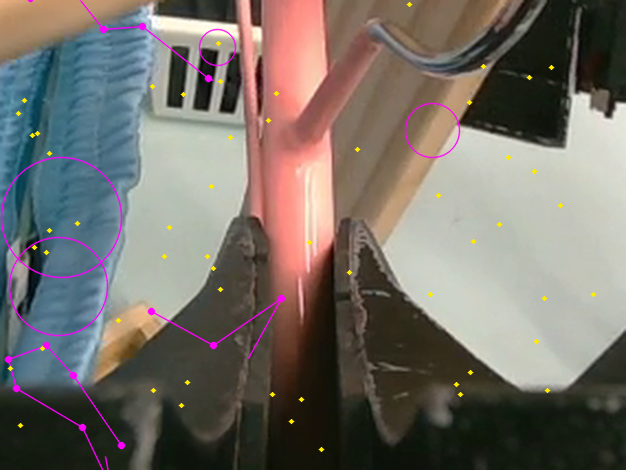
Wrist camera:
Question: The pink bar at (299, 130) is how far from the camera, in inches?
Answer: 5.2 in.

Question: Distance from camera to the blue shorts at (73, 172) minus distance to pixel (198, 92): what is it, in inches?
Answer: -18.0 in.

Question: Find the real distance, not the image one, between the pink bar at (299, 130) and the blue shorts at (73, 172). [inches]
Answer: 5.4 in.

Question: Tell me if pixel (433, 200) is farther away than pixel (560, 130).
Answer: Yes.

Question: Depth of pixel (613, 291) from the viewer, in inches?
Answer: 30.7 in.

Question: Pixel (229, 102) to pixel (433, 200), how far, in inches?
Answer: 8.1 in.

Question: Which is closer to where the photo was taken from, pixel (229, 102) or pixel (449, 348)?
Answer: Pixel (449, 348).

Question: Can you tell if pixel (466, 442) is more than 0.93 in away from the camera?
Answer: Yes.

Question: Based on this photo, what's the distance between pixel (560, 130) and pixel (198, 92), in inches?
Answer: 16.9 in.

